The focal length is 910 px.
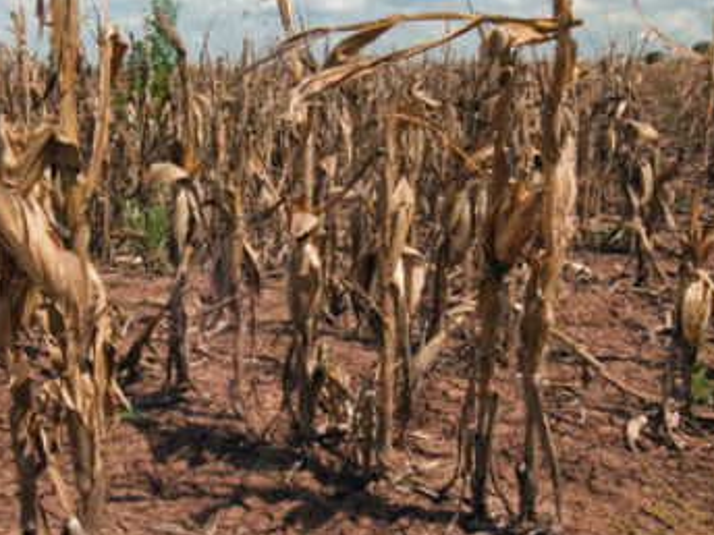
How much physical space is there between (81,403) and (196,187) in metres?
1.74

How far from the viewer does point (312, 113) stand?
3438 mm

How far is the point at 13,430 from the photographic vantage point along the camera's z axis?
2503mm

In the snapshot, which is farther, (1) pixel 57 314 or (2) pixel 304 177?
(2) pixel 304 177

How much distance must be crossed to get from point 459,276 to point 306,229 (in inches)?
128

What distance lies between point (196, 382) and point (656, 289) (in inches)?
136

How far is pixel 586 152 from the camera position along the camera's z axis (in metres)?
7.96

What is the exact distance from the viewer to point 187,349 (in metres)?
4.33

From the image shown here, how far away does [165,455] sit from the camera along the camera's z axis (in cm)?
385

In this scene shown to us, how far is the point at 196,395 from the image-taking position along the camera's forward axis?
4.39m

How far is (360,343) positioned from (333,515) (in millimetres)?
1788

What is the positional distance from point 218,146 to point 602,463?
232cm

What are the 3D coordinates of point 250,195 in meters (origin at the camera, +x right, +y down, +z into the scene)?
(-0.74, -0.50, 6.20)

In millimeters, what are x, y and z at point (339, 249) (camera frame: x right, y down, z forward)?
(-103, -101, 5070)

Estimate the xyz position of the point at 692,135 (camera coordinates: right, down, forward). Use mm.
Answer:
(3970, -1581, 11050)

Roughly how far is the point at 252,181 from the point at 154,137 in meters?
1.70

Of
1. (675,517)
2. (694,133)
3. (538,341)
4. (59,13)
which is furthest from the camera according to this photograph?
(694,133)

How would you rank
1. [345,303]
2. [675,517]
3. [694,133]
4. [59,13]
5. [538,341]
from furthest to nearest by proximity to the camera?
[694,133] → [345,303] → [675,517] → [538,341] → [59,13]

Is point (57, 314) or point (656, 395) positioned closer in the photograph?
point (57, 314)

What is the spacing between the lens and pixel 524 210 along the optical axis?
8.94 feet

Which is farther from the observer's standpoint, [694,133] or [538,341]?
[694,133]

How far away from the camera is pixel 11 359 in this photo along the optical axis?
2411mm

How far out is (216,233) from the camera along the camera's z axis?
4.02 m
